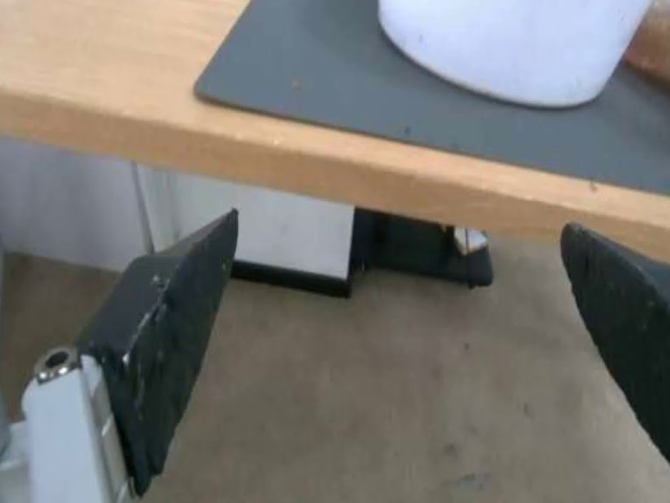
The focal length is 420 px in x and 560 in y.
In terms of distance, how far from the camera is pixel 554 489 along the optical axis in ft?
3.008

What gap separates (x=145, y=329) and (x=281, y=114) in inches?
6.52

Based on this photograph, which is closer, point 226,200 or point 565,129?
point 565,129

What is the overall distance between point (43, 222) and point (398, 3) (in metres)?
1.131

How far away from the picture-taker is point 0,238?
3.746 ft

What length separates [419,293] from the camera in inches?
48.84

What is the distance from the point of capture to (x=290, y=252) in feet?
3.830

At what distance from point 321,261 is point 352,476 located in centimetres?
43.5

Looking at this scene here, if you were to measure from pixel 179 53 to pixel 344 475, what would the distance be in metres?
0.797

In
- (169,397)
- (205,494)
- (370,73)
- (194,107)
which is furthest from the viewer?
(205,494)

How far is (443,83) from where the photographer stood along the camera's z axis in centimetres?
28.1

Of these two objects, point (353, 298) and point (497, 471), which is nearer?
point (497, 471)

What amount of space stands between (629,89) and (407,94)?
0.200 m

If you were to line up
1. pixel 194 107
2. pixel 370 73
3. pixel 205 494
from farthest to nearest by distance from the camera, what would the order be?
pixel 205 494 → pixel 370 73 → pixel 194 107

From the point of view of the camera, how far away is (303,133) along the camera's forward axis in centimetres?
22.9

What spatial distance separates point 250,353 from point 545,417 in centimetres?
75.0

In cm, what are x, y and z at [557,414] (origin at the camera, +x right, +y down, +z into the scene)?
(56.4, 30.9, 103.1)

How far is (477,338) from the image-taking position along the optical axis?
115.4cm

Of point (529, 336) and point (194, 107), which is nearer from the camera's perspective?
point (194, 107)

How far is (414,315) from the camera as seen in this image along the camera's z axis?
118.8 cm

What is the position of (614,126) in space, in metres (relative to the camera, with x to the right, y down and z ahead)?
(0.193, -0.065, 0.275)

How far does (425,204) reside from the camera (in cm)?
22.8

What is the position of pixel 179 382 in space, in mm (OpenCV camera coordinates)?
(-34, 22, 97)
